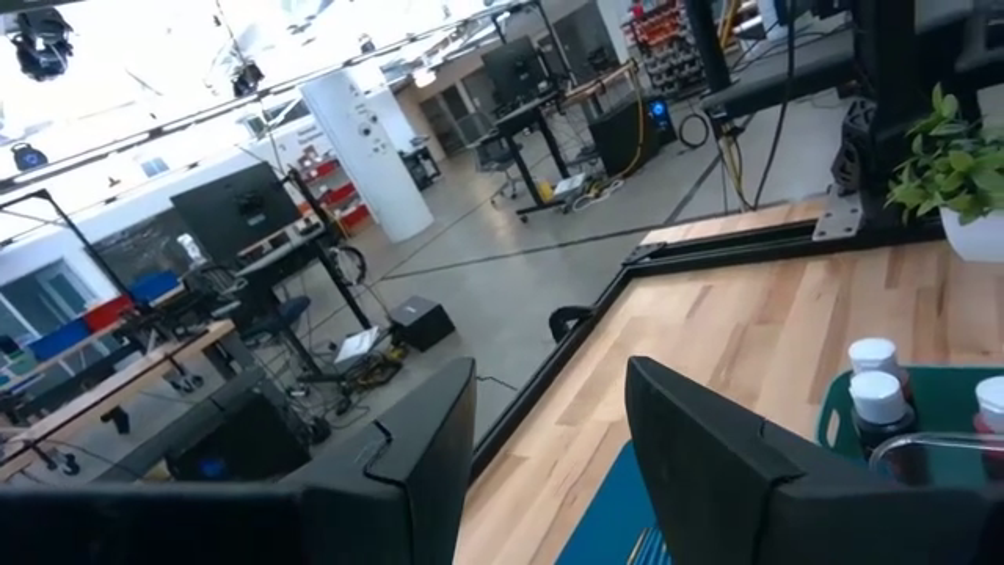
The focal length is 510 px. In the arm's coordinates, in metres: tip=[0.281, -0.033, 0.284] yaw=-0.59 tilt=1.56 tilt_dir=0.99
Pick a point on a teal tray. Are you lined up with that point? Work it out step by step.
Teal tray: pixel (943, 385)
Going straight down, the gripper lands: below the image
Gap right in the image ≈ 0.210 m
Gap up in the image ≈ 0.214 m
Image right, in the arm's axes = (cos(yaw), sin(yaw)) = (cos(-0.59), sin(-0.59)) = (0.831, -0.556)
Image up, in the arm's axes = (-sin(yaw), cos(yaw)) = (0.556, 0.831)
Move = gap right × image right + gap up × image up = 0.210 × (0.831, -0.556) + 0.214 × (0.556, 0.831) = (0.293, 0.061) m
Goal = tip + move = (0.281, -0.033) + (0.293, 0.061) = (0.574, 0.028) m
Distance to move = √(0.293² + 0.061²) = 0.299 m
Lined up (within 0.02 m)? 0.299 ≥ 0.02, so no
